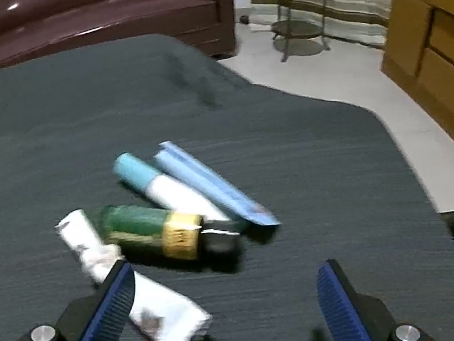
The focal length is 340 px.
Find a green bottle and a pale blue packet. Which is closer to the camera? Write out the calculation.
Green bottle: at (186, 237), depth: about 15.3 cm
Pale blue packet: at (176, 161), depth: about 19.7 cm
Compare the depths: 15.3 < 19.7
Answer: green bottle
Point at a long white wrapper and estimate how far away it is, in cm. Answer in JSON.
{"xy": [167, 316], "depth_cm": 12.7}
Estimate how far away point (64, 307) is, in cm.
14.3
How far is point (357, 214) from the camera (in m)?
0.179
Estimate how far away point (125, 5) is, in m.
1.470
